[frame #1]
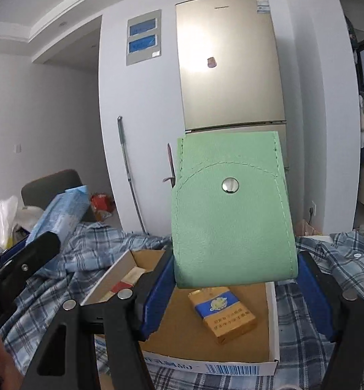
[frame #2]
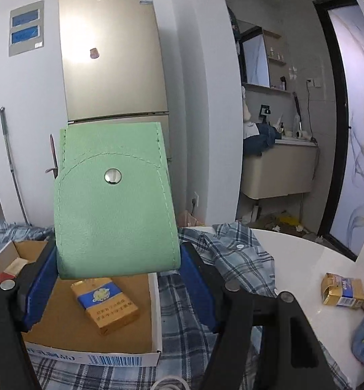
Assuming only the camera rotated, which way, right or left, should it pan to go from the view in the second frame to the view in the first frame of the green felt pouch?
Left.
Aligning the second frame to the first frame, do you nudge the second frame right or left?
Right.
